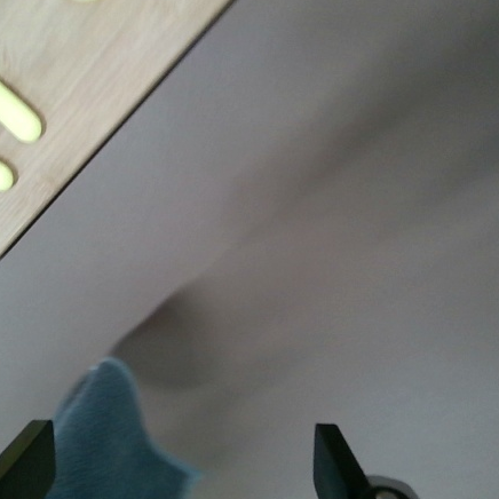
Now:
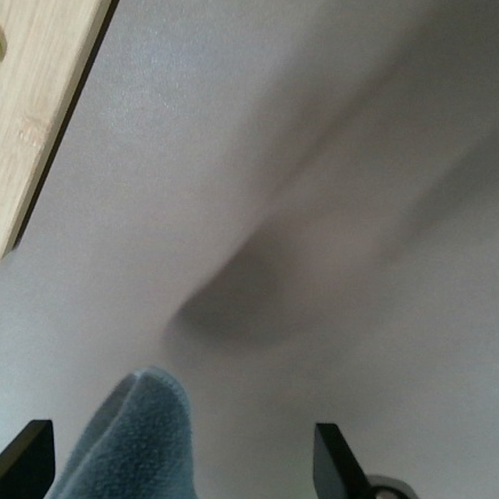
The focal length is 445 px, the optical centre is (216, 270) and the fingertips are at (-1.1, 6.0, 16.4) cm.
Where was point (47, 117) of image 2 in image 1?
[60, 179]
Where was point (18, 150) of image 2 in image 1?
[31, 195]
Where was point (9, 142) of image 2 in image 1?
[26, 189]
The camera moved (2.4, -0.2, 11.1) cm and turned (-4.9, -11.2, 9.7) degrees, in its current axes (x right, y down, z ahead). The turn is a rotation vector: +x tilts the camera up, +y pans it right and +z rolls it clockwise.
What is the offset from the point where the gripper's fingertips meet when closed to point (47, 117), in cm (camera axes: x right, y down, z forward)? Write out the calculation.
In image 1: (60, 179)
Lens distortion: small
Corrected for the turn = (60, 179) rotated by (4.9, 11.2, -9.7) degrees = (135, 164)
Parallax in x = 135 - 47 = 88 px
Pixels from centre = 135 - 216 = -81 px
Depth = (focal length × move right - pixels from centre × move ahead) / parallax = (445 × 2.4 - (-81) × 11.1) / 88 = (1068 - (-899.1)) / 88 = 1967.1 / 88 = 22.4 cm
Right of the camera = (x - centre x) × depth / focal length = (47 - 216) × 22.4 / 445 = -8.5 cm
Down from the camera = (y - centre y) × depth / focal length = (117 - 270) × 22.4 / 445 = -7.7 cm
From the fingertips = (right, down, depth) - fingertips = (-8.5, -7.7, 22.4) - (-1.1, 6.0, 16.4) = (-7.4, -13.7, 6.0) cm
Between the fingers? no
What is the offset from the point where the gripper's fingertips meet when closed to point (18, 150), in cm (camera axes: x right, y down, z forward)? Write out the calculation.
In image 1: (31, 195)
Lens distortion: small
Corrected for the turn = (31, 195) rotated by (4.9, 11.2, -9.7) degrees = (112, 185)
Parallax in x = 112 - 18 = 94 px
Pixels from centre = 112 - 216 = -104 px
Depth = (focal length × move right - pixels from centre × move ahead) / parallax = (445 × 2.4 - (-104) × 11.1) / 94 = (1068 - (-1154.4)) / 94 = 2222.4 / 94 = 23.6 cm
Right of the camera = (x - centre x) × depth / focal length = (18 - 216) × 23.6 / 445 = -10.5 cm
Down from the camera = (y - centre y) × depth / focal length = (150 - 270) × 23.6 / 445 = -6.4 cm
From the fingertips = (right, down, depth) - fingertips = (-10.5, -6.4, 23.6) - (-1.1, 6.0, 16.4) = (-9.4, -12.4, 7.2) cm
Between the fingers? no
